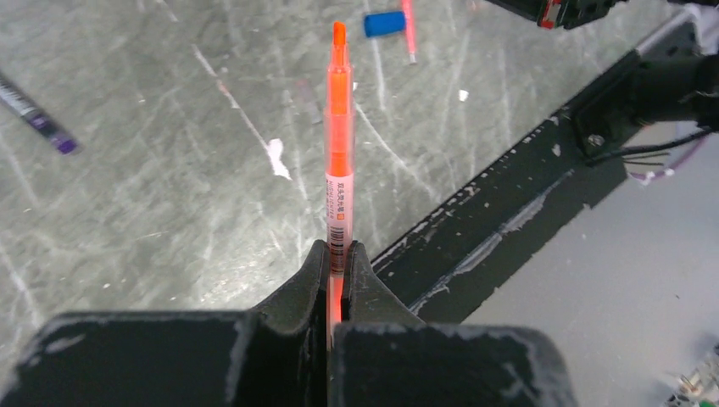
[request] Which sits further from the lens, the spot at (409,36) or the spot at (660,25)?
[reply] the spot at (660,25)
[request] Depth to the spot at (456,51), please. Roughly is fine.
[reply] 32 cm
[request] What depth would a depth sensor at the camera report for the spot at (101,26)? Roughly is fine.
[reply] 23 cm
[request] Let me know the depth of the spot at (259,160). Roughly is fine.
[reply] 28 cm
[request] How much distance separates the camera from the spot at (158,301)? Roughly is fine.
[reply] 27 cm
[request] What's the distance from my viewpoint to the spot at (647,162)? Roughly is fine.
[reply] 43 cm
